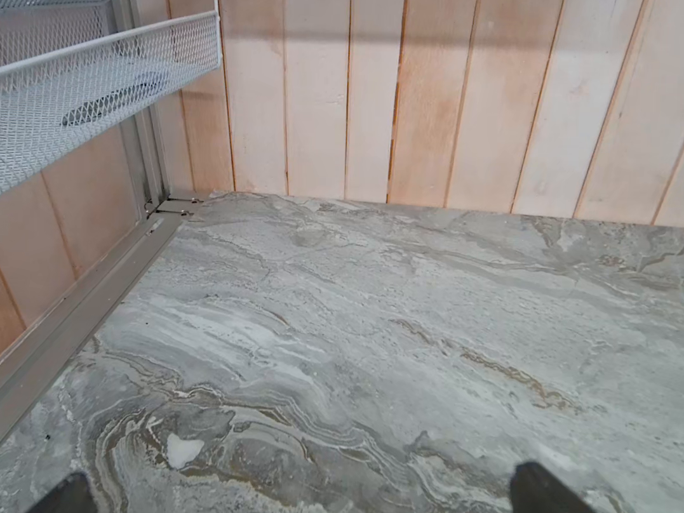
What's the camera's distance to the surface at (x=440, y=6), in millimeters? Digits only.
397
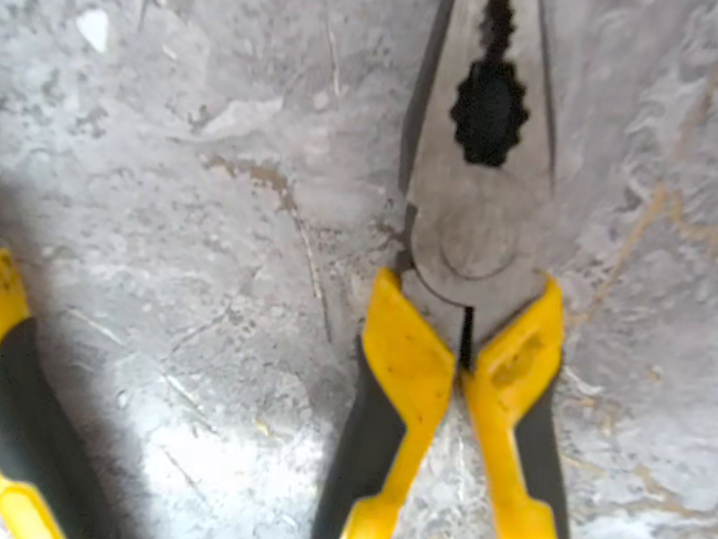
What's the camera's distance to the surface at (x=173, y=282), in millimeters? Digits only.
117
